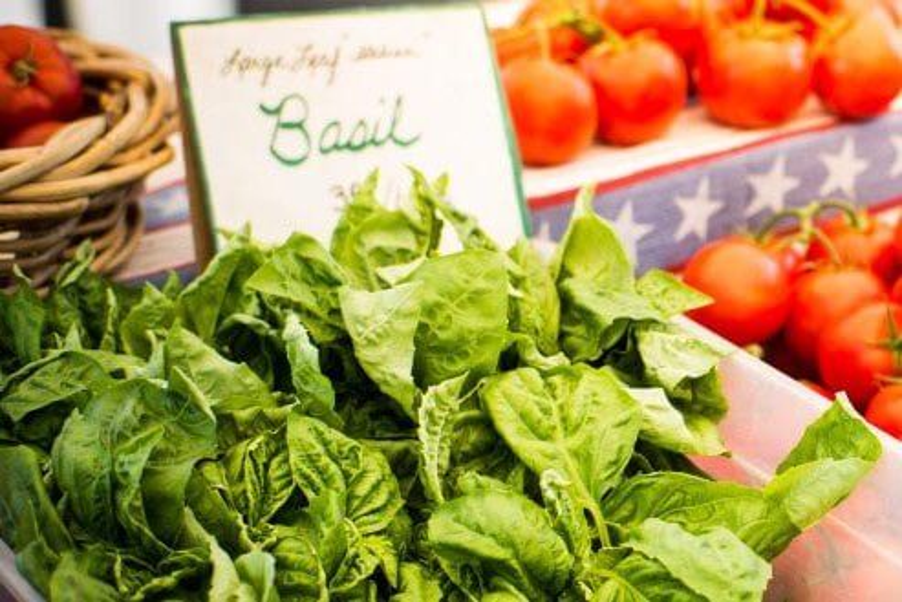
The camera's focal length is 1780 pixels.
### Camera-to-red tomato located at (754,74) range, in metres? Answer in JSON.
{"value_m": 1.116}

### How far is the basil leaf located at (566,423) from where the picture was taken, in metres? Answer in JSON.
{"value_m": 0.786}

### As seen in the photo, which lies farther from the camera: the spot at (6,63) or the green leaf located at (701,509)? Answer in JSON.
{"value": "spot at (6,63)"}

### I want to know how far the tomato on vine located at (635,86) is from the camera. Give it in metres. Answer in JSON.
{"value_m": 1.088}

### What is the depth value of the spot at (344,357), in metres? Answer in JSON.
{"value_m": 0.803}

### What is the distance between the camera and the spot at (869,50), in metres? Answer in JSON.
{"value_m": 1.141}

